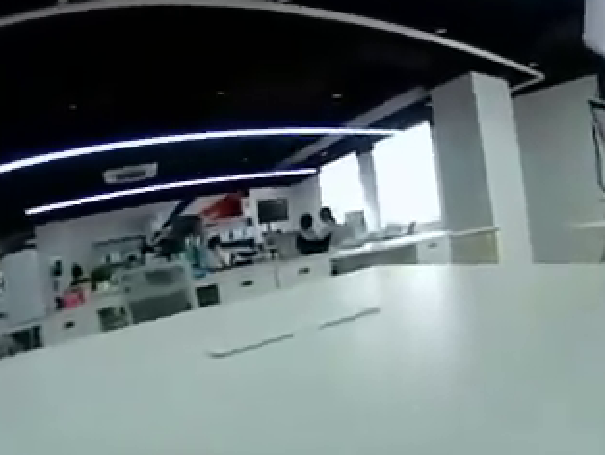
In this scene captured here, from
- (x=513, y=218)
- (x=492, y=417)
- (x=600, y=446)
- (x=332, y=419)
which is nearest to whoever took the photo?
(x=600, y=446)

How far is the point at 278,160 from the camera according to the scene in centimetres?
646.2

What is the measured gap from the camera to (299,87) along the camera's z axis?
4.31 meters

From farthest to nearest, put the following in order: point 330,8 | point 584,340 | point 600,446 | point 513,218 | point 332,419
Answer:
point 513,218
point 330,8
point 584,340
point 332,419
point 600,446

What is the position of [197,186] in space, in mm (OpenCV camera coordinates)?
(-1747, -688, 6507)

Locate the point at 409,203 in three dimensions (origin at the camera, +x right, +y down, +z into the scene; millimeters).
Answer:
(1571, -367, 5880)

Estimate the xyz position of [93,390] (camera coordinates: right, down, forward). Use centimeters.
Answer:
(-30.6, 20.1, 47.7)

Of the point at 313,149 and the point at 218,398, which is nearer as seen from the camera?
the point at 218,398

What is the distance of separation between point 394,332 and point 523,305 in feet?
0.87

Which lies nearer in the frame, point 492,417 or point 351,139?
point 492,417

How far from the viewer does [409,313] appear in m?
0.76

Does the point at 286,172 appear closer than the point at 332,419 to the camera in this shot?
No

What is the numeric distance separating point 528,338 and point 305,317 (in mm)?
533

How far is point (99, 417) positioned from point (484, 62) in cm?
444.0

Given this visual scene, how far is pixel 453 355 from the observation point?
0.43 m

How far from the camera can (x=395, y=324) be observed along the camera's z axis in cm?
66.8

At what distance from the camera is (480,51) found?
3464 mm

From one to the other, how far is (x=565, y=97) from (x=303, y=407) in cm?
523.3

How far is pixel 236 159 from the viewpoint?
6304 millimetres

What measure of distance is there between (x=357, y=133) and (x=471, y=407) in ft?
18.12

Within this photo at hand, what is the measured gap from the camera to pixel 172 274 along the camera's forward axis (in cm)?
220.6

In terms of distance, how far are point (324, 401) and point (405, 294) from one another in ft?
2.41

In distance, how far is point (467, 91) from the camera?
407.1 cm
